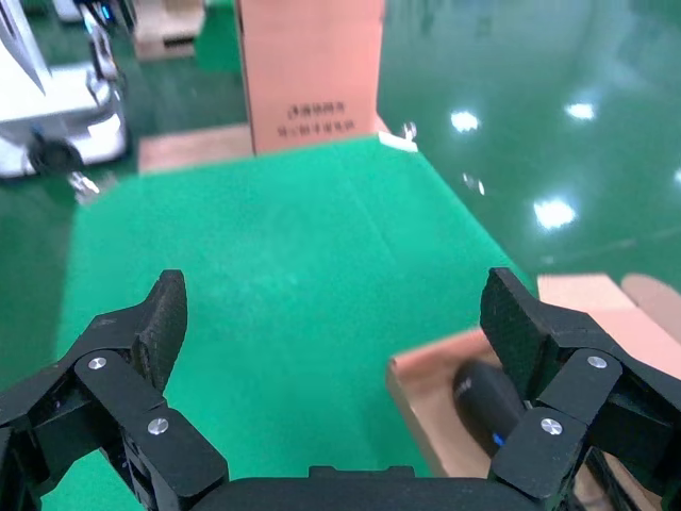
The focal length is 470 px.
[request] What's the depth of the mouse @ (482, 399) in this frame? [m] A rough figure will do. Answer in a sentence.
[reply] From the look of it, the mouse @ (482, 399) is 0.4 m from the camera.
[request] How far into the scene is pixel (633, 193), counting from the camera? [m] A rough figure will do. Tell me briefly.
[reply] Along the camera's viewing axis, pixel (633, 193) is 1.7 m out.
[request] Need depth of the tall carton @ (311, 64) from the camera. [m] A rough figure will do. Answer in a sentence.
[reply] In camera coordinates, the tall carton @ (311, 64) has a depth of 1.3 m.
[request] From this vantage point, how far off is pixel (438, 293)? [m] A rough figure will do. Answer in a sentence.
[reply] Relative to the camera, pixel (438, 293) sits at a depth of 0.6 m.
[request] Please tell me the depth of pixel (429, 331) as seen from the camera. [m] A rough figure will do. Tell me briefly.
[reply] Pixel (429, 331) appears at a camera distance of 0.6 m.
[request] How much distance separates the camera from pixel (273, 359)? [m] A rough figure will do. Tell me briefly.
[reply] The depth of pixel (273, 359) is 0.5 m.
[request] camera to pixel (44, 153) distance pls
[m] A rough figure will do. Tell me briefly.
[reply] The depth of pixel (44, 153) is 1.8 m.
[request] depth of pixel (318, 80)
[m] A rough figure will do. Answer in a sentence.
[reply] From where the picture was taken, pixel (318, 80) is about 1.3 m away.
